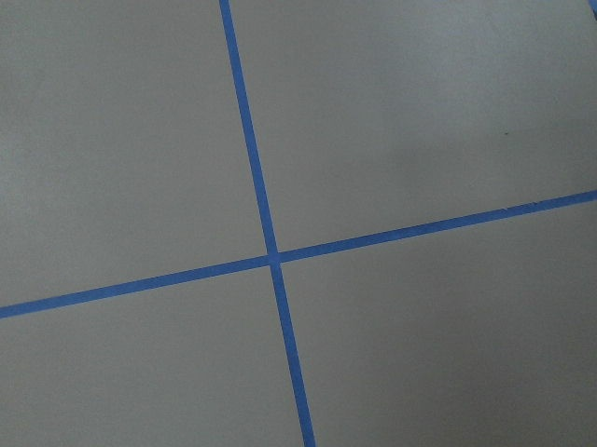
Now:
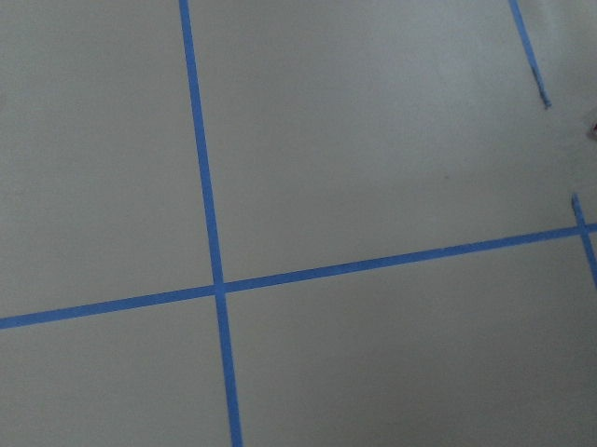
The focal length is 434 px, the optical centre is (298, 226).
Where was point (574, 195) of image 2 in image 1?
out of view
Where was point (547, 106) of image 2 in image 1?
out of view
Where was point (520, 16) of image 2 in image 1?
out of view
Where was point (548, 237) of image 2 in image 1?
out of view
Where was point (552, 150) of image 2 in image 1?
out of view
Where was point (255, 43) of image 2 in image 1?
out of view
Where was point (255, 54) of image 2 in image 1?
out of view
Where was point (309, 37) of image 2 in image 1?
out of view
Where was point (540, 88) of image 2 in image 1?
out of view
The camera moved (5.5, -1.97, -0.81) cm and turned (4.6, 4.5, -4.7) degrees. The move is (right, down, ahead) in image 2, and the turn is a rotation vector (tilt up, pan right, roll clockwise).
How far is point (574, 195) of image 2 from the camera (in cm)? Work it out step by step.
Same point in image 1: out of view, so can't triangulate
Estimated depth ≈ 50.6 cm
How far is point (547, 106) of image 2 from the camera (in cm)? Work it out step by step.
Same point in image 1: out of view, so can't triangulate
Estimated depth ≈ 52.8 cm
